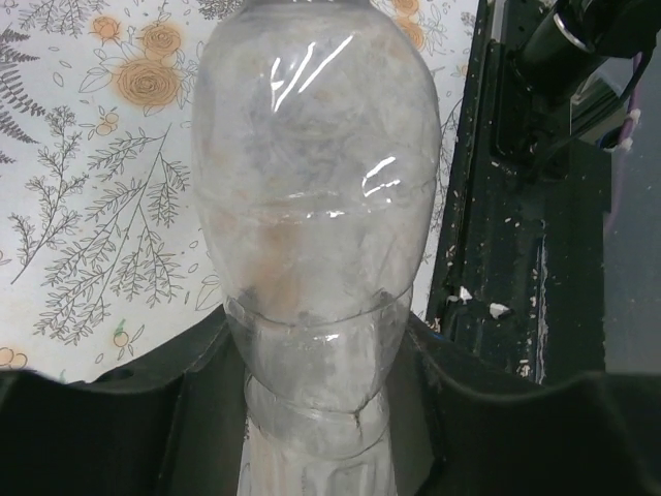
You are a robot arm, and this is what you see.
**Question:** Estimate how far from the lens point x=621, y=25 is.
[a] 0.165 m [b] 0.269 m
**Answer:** b

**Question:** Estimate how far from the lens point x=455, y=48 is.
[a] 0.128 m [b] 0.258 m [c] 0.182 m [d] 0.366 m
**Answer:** d

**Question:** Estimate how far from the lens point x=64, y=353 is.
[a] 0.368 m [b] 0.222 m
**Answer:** b

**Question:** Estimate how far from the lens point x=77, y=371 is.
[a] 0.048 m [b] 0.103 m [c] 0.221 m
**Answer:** c

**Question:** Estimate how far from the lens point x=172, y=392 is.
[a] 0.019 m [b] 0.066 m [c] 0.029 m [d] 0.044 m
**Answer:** b

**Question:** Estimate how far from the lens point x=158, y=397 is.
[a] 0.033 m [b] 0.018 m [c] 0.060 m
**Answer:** c

